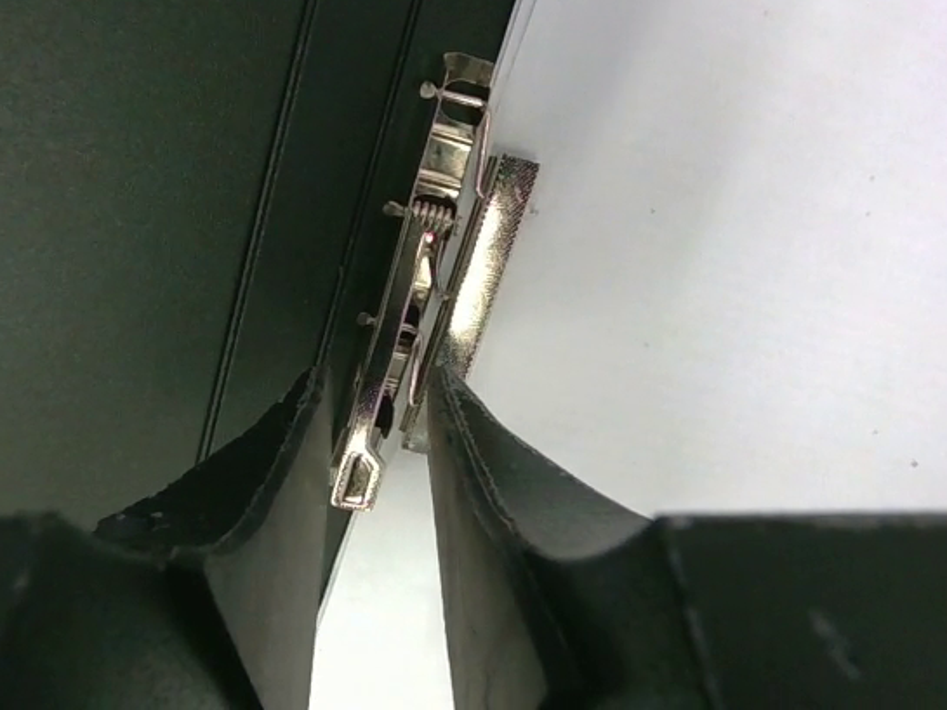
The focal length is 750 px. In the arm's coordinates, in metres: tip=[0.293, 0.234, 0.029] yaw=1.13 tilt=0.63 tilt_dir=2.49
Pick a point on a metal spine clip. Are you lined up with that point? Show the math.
Metal spine clip: at (442, 205)
Spot straight below the gripper: (369, 355)
Error right in the image ~ 0.016 m
Error up in the image ~ 0.033 m
Image right, in the arm's axes = (cos(yaw), sin(yaw)) = (cos(1.13), sin(1.13)) = (0.427, 0.904)
Image up, in the arm's axes = (-sin(yaw), cos(yaw)) = (-0.904, 0.427)
Move = error right * image right + error up * image up = 0.016 * (0.427, 0.904) + 0.033 * (-0.904, 0.427) = (-0.023, 0.029) m
Target = tip + move = (0.293, 0.234) + (-0.023, 0.029) = (0.270, 0.263) m
Distance to move = sqrt((-0.023)**2 + 0.029**2) = 0.037 m
Lined up (within 0.02 m)? 0.037 >= 0.02, so no
